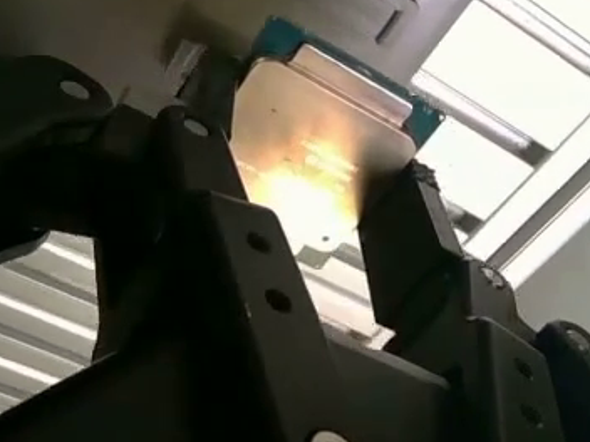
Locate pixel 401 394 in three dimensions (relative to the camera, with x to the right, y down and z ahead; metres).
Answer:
(0.013, 0.022, 0.086)

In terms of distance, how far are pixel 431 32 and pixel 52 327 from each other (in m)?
0.21

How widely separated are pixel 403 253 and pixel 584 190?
0.16 metres

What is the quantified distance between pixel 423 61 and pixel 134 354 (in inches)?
6.87

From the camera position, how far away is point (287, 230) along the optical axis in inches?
6.12

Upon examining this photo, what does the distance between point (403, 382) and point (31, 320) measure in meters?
0.25

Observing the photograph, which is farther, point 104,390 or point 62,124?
point 62,124

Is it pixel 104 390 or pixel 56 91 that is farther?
pixel 56 91

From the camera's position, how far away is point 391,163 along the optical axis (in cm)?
14.7

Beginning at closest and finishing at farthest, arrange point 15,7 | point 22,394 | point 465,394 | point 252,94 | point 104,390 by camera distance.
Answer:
point 104,390
point 465,394
point 252,94
point 15,7
point 22,394

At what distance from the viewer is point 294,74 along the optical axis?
0.436 ft

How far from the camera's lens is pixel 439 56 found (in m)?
0.23

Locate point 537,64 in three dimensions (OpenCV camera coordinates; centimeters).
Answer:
(8.6, -5.6, 23.3)

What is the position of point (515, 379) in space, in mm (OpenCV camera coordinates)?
(29, 21, 90)

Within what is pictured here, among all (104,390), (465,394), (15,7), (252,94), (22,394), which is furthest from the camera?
(22,394)

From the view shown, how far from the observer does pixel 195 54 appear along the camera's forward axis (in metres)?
0.21

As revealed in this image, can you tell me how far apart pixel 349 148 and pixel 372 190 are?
1.2cm

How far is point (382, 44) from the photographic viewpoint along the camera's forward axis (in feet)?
0.70

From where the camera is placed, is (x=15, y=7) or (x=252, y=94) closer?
(x=252, y=94)

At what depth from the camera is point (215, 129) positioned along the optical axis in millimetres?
117

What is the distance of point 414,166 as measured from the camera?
0.15 meters

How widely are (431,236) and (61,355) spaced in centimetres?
23.7

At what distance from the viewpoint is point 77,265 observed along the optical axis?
284 millimetres
